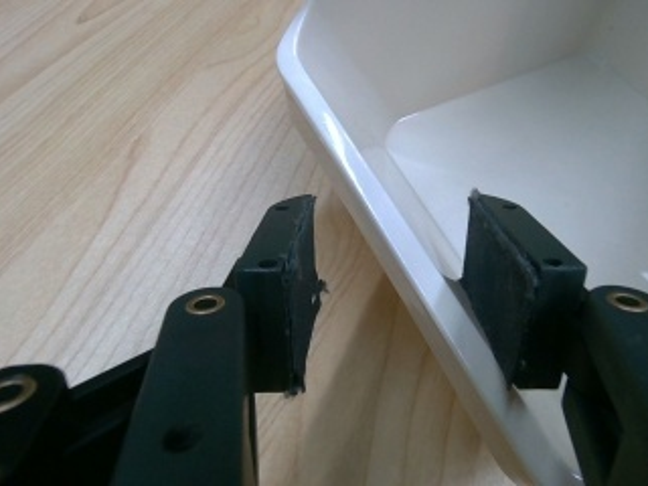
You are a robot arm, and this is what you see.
Operator: distance from camera to the point at (286, 169)?
Robot: Approximately 0.170 m.
Operator: How far does the point at (640, 51) lie from the point of view of this shot?
Robot: Approximately 0.179 m.
Operator: What's the range from the camera to the tray at (584, 152)? It may not be in the frame, in which case answer missing.
Robot: Approximately 0.175 m.
